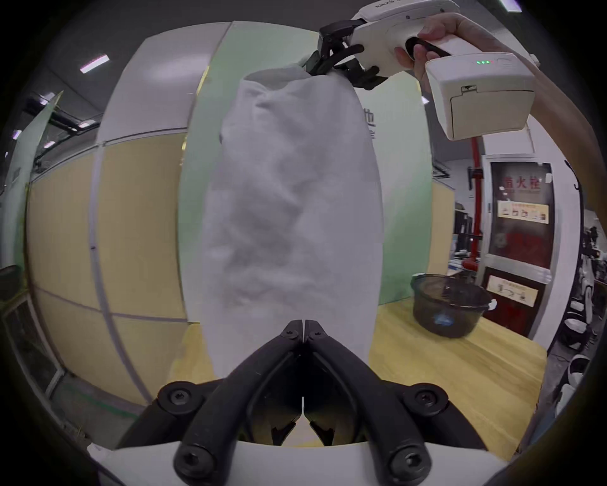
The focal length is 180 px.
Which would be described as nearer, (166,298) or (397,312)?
(166,298)

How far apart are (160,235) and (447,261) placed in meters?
1.591

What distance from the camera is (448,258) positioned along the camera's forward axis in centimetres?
102.3

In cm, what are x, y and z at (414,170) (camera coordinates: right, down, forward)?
(54.4, -36.2, 73.4)

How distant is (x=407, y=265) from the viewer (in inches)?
30.88

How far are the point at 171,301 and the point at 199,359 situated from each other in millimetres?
239

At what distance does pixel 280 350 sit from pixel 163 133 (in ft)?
2.320

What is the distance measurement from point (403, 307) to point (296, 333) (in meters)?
0.823

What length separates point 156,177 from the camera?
427mm

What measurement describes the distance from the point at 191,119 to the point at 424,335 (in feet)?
3.628

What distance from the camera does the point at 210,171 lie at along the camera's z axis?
483mm

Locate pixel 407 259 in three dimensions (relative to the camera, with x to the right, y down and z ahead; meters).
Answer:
(0.502, 0.078, 0.779)

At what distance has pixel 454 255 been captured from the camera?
168.4 cm

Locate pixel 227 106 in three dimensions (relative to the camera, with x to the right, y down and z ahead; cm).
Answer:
(-26.0, -47.0, 46.1)

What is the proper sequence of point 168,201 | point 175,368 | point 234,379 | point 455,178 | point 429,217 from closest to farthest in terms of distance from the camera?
point 234,379
point 175,368
point 168,201
point 429,217
point 455,178

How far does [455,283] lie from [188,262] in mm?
1108

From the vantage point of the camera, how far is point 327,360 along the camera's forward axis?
2.76 inches

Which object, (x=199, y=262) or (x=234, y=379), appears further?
(x=199, y=262)

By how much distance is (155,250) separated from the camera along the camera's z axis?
1.491ft

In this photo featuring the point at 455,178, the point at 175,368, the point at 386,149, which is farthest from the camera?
the point at 455,178

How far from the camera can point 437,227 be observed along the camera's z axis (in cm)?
90.1

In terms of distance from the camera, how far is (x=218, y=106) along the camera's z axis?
1.483 feet

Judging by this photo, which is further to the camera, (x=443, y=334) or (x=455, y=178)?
(x=455, y=178)
